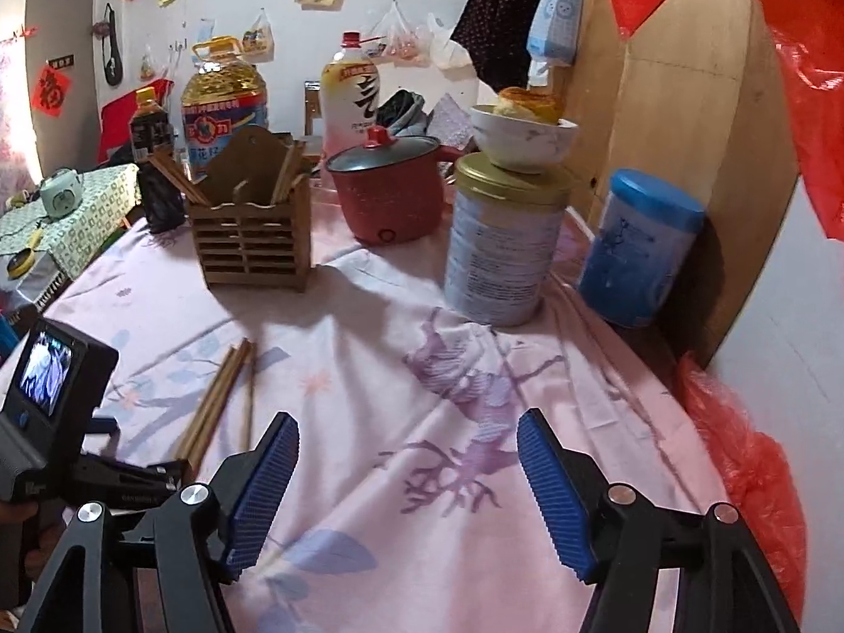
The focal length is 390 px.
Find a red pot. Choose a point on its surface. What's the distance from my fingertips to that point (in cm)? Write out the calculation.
Where the fingertips would meet: pixel (412, 424), depth ≈ 12.9 cm
Red pot: pixel (388, 183), depth ≈ 48.4 cm
Ahead = object depth − fingertip depth = 48.4 − 12.9 = 35.5 cm
Right of the fingertips ≈ -2.7 cm
Down from the fingertips ≈ -21.2 cm
Total distance = √(ahead² + right² + down²) = √(35.5² + (-2.7)² + (-21.2)²) = 41.4 cm
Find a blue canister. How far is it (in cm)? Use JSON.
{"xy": [650, 222], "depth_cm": 36.1}
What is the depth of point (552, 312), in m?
0.445
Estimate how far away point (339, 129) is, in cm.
59.7
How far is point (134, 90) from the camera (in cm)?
198.4
